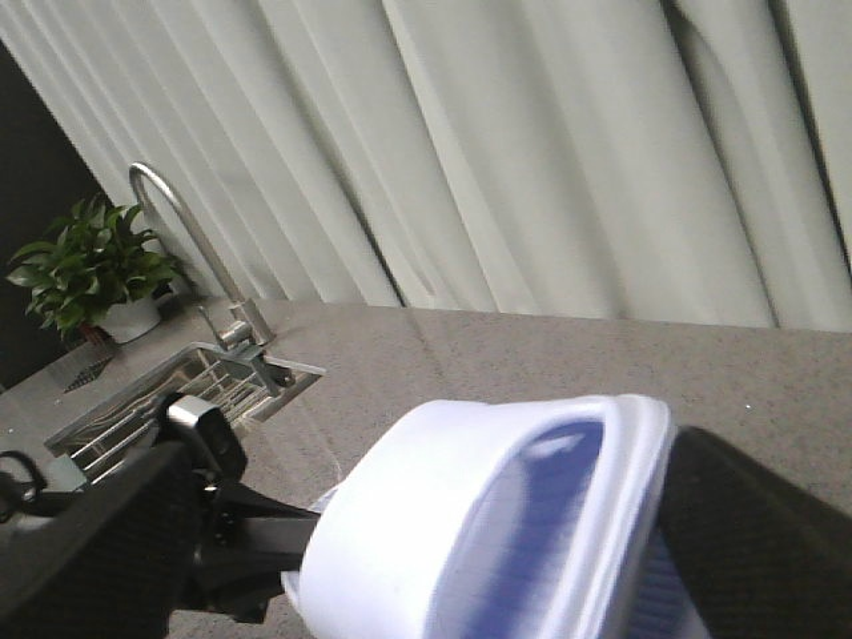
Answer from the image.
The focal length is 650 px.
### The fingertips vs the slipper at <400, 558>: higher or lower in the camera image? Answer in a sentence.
In the camera image, the fingertips appear higher than the slipper at <400, 558>.

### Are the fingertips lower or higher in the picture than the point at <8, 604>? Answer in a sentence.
In the picture, the fingertips appear higher than the point at <8, 604>.

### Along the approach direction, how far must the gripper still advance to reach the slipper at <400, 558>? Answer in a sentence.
The gripper's remaining advance to be level with the slipper at <400, 558> is 1.1 centimeters.

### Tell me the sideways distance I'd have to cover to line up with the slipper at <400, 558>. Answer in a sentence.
For the fingers to line up with the slipper at <400, 558>, the hand should shift 0.7 centimeters left.

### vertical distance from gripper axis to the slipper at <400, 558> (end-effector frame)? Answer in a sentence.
Seen from the wrist camera, the slipper at <400, 558> sits off the gripper axis vertically, at 2.7 centimeters down.

